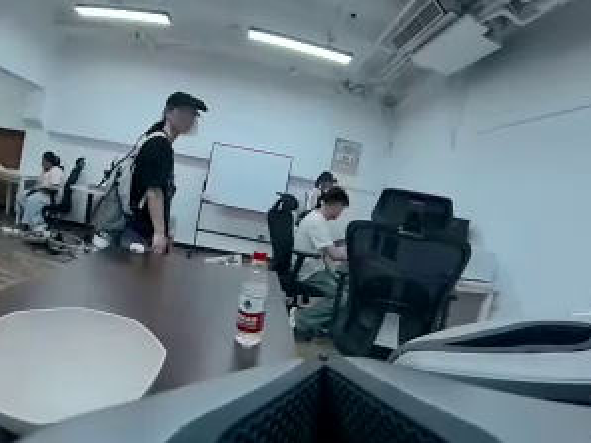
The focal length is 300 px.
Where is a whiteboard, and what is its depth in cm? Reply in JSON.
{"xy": [244, 176], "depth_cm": 492.4}
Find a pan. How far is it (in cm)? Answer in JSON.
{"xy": [52, 366], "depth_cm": 40.7}
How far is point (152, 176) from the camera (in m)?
1.425
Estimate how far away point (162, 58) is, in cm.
451.7
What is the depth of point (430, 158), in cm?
421.2
